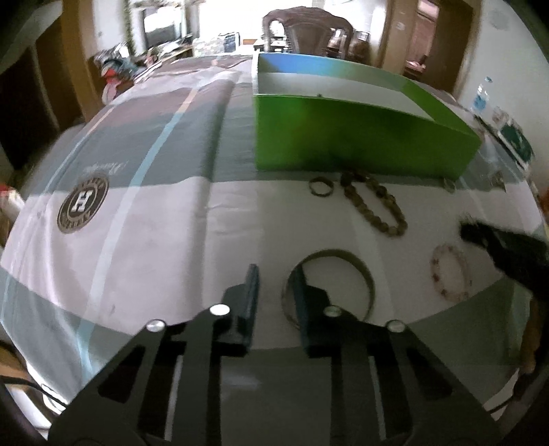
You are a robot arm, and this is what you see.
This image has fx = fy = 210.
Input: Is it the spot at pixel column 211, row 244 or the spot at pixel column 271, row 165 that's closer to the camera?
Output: the spot at pixel column 211, row 244
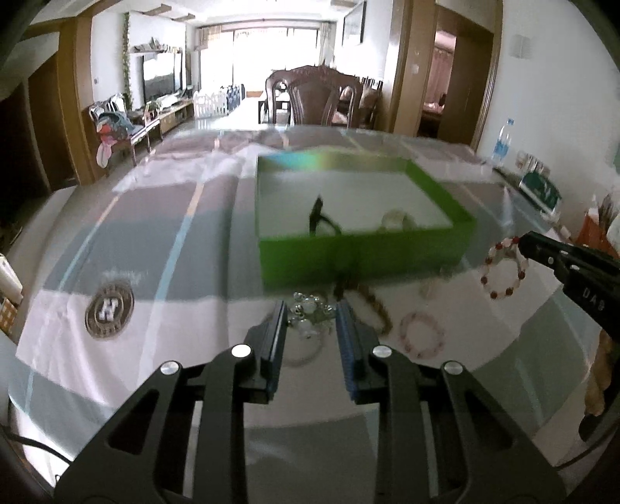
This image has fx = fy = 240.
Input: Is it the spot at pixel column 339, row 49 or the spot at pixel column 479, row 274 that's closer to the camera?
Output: the spot at pixel column 479, row 274
